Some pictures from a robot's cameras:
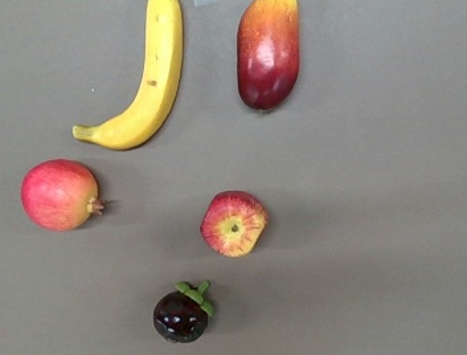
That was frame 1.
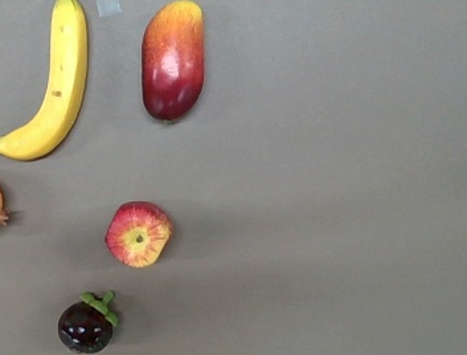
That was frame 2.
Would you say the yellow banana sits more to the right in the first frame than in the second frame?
Yes
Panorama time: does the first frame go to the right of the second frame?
No
